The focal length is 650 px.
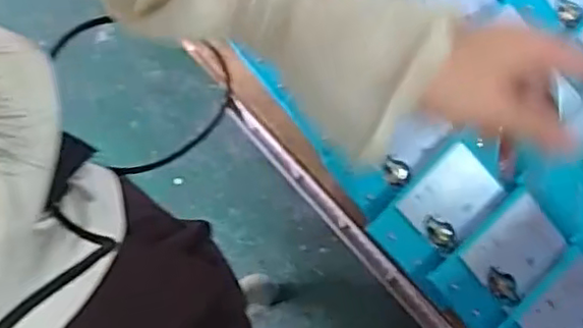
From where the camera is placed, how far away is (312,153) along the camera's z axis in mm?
579

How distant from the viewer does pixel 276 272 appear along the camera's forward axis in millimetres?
983

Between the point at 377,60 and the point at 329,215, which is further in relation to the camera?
the point at 329,215

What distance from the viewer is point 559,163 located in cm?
34.0

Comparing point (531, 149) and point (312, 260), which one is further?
point (312, 260)

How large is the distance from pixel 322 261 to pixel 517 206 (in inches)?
19.27

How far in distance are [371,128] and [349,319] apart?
673mm

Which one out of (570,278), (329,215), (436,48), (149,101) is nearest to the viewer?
(436,48)

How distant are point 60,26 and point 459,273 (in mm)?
819

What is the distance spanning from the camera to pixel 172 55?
1092 mm

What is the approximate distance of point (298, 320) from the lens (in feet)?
3.154

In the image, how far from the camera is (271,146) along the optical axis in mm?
940

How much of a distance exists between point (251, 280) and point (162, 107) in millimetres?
396

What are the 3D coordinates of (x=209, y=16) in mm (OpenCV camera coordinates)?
(-42, -75, 334)

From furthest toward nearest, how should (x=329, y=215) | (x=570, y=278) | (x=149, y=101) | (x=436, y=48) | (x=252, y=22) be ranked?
(x=149, y=101), (x=329, y=215), (x=570, y=278), (x=252, y=22), (x=436, y=48)

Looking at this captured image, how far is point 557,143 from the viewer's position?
0.337 m

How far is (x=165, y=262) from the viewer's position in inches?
15.69

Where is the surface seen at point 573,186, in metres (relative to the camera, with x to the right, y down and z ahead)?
(0.154, 0.013, 0.341)

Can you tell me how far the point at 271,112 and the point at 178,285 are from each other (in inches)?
9.65

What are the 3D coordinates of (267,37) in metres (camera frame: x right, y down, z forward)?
(-0.012, -0.065, 0.330)

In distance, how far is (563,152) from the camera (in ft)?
1.107

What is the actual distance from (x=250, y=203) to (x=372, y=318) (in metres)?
0.257
